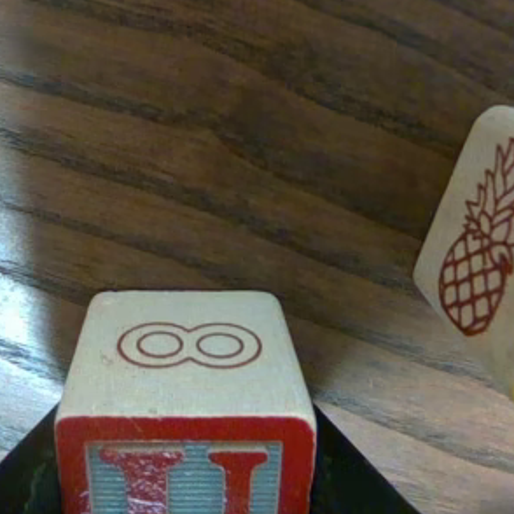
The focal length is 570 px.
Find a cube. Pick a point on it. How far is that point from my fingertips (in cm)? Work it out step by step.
Where the fingertips would meet: pixel (171, 430), depth: about 9.5 cm
Cube: pixel (186, 423), depth: about 6.6 cm
Forward = object depth - fingertip depth = 6.6 - 9.5 = -2.9 cm
Right of the fingertips: about 0.2 cm
Down from the fingertips: about -1.1 cm
Total distance = sqrt(forward^2 + right^2 + down^2) = sqrt((-2.9)^2 + 0.2^2 + (-1.1)^2) = 3.1 cm
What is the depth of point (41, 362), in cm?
9.8
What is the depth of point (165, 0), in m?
0.08
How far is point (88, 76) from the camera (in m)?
0.08
